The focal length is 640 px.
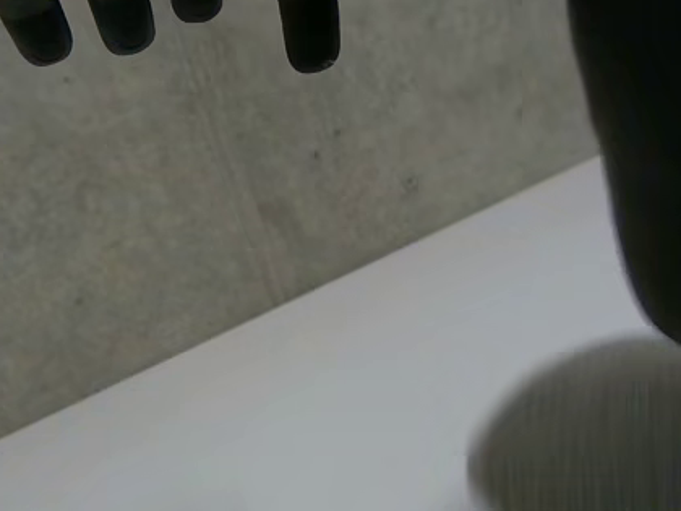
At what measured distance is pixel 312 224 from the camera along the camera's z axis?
0.767 metres

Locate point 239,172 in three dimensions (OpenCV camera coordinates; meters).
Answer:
(-0.116, -0.094, 0.717)

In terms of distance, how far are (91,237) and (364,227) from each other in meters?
0.324

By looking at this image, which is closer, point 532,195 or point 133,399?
point 133,399

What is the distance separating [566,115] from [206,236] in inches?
21.77

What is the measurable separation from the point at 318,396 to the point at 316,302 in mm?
210

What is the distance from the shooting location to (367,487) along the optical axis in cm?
40.8

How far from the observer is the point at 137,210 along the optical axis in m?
0.672

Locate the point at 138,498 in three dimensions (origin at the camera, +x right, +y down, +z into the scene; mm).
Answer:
(-149, 179, 470)

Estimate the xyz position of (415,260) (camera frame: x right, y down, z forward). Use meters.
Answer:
(0.089, 0.005, 0.763)

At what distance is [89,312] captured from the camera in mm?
666

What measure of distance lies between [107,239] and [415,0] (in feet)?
1.546

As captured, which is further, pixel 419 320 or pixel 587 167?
pixel 587 167

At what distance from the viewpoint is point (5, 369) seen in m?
0.636

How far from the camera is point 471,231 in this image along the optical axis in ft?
2.651

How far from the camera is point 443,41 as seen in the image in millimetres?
813

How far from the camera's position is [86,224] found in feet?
2.136

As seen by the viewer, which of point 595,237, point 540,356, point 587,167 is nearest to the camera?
point 540,356

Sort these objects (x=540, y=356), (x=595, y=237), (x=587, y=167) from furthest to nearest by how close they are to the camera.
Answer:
(x=587, y=167) → (x=595, y=237) → (x=540, y=356)

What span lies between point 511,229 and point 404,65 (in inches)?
9.54

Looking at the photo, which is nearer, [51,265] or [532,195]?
[51,265]

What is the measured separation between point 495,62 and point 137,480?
67.2 cm

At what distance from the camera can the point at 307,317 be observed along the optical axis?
2.298 feet
